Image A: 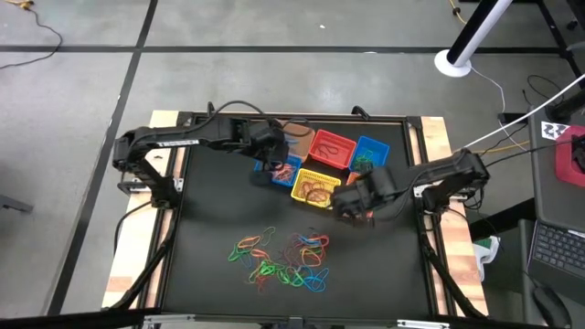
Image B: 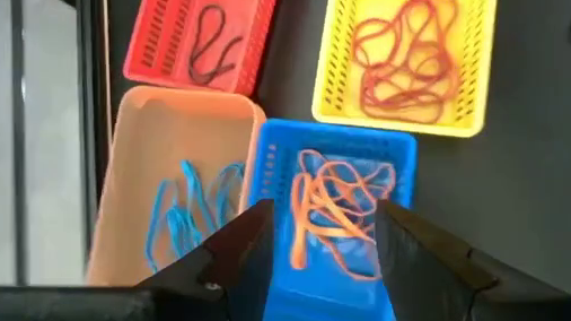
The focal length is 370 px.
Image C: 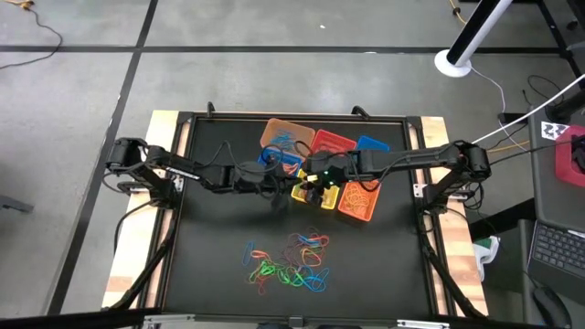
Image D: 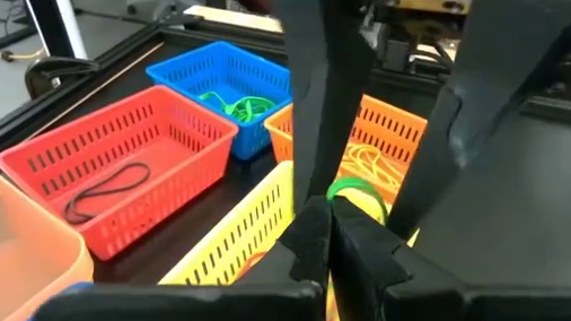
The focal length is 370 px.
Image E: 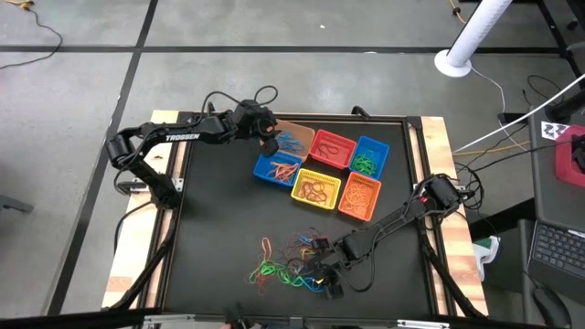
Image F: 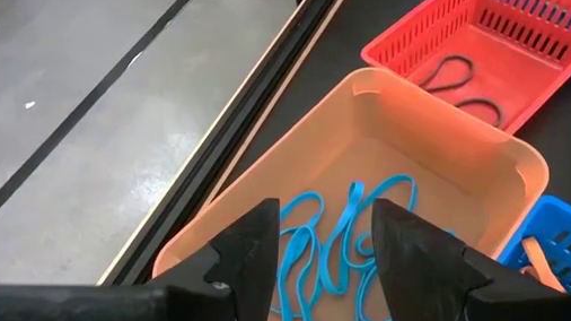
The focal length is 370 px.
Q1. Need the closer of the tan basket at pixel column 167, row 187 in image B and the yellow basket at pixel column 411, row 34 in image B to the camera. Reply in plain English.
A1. Looking at the tan basket at pixel column 167, row 187 in image B and the yellow basket at pixel column 411, row 34 in image B, what sits nearer the lens is the yellow basket.

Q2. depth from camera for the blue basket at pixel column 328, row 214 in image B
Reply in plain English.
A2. Seen from the camera, the blue basket at pixel column 328, row 214 in image B lies at a depth of 11.8 inches.

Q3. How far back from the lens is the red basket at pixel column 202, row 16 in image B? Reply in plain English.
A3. From where the picture was taken, the red basket at pixel column 202, row 16 in image B is about 14.5 inches away.

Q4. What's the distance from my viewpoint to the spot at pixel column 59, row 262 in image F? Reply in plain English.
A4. The z-distance from the camera to the spot at pixel column 59, row 262 in image F is 47.5 inches.

